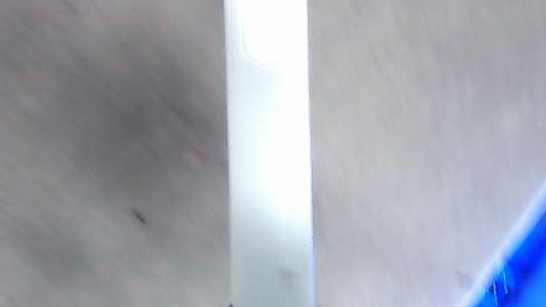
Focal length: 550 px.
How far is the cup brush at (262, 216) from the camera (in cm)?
11.9
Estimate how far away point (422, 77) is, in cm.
26.5
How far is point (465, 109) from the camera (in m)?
0.26
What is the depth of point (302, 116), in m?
0.12
